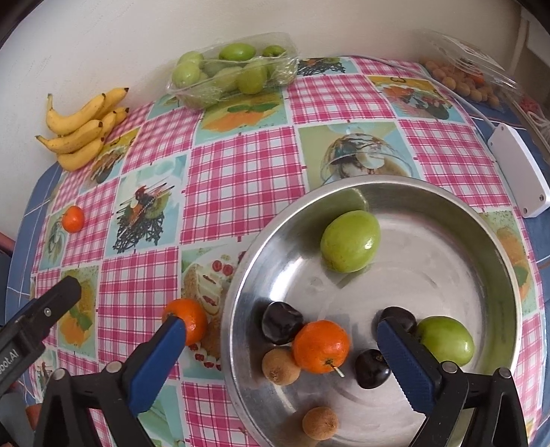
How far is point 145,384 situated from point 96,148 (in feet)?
1.426

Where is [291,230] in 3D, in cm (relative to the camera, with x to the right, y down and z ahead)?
(1.2, 0.5, 16.4)

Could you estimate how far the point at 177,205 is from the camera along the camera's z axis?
0.227 metres

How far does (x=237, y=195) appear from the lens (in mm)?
216

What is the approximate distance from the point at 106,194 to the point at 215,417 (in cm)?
31.4

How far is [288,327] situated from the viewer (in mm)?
137

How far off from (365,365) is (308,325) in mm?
48

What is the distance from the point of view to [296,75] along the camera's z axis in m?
0.274

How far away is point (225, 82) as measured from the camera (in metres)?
0.256

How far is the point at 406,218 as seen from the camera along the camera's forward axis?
16.8 cm

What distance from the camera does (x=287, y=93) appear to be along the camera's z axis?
279 millimetres

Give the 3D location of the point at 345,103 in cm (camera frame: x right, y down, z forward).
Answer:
(8.5, -15.0, 24.8)

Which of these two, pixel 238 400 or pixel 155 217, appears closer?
pixel 238 400

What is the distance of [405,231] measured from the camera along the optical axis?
0.553 feet

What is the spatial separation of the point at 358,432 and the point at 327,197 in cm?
18.2

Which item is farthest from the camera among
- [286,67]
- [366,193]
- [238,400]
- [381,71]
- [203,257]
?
[381,71]

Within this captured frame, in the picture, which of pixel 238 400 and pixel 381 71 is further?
pixel 381 71

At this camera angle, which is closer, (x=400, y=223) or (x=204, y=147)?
(x=400, y=223)

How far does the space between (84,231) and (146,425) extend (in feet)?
0.887

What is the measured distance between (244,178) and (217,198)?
33 millimetres

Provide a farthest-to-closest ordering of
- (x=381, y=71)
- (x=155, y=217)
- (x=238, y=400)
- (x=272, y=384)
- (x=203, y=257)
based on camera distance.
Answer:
(x=381, y=71) > (x=155, y=217) > (x=203, y=257) > (x=272, y=384) > (x=238, y=400)

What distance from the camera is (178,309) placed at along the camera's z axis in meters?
0.148

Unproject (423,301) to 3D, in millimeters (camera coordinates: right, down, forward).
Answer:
(116, 58, 144)
